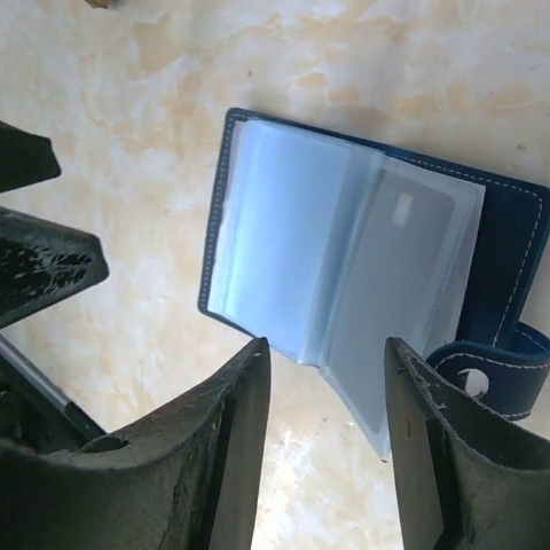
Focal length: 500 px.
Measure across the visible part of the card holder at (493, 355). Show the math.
Actual size ≈ 10.2 cm
Edge pixels: (348, 405), (412, 152)
Size in the image = sqrt((412 - 348)^2 + (405 - 152)^2) = 261 px
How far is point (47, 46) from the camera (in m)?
0.31
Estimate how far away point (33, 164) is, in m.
0.16
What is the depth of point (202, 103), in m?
0.25
